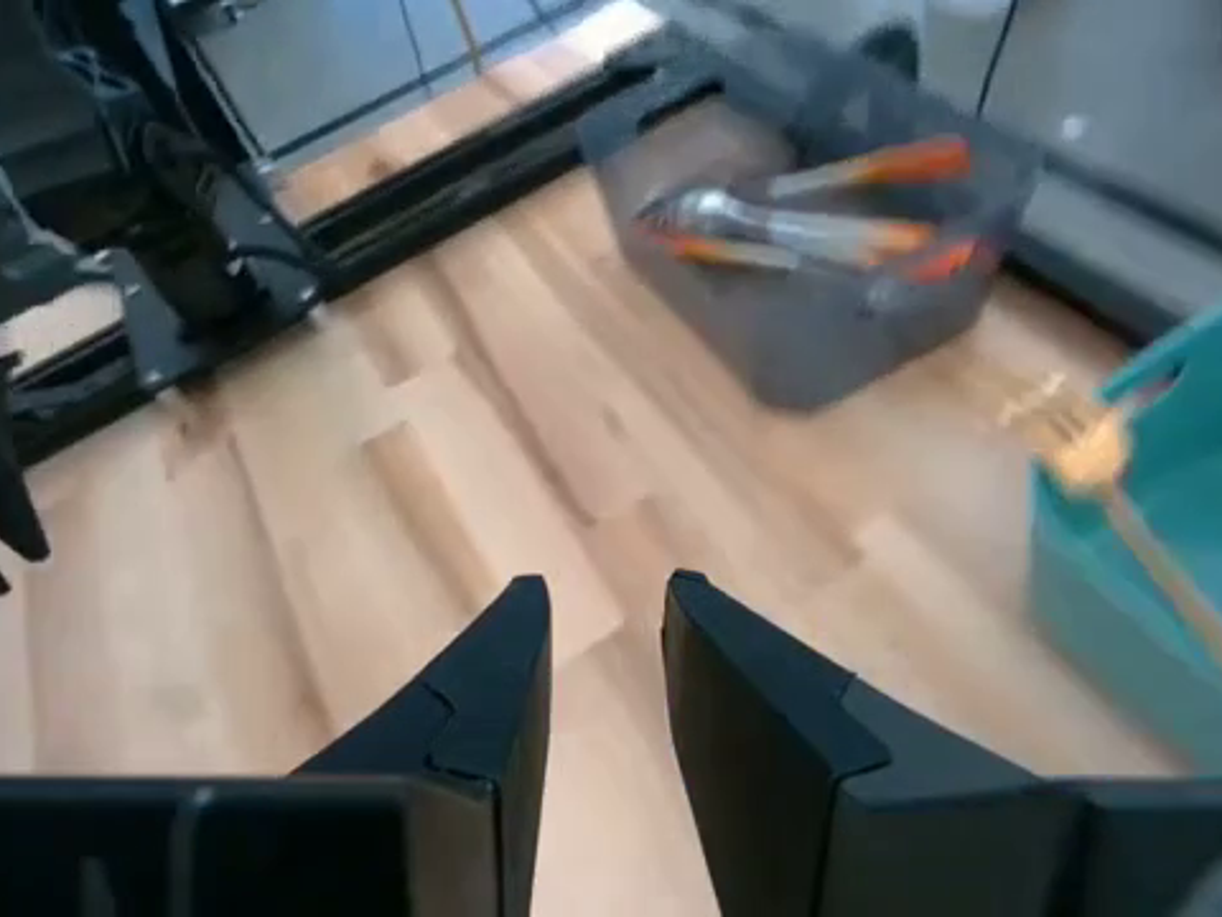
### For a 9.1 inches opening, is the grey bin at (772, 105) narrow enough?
yes

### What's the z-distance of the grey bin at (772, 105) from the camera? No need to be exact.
about 19 inches

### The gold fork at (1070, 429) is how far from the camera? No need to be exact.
about 10 inches

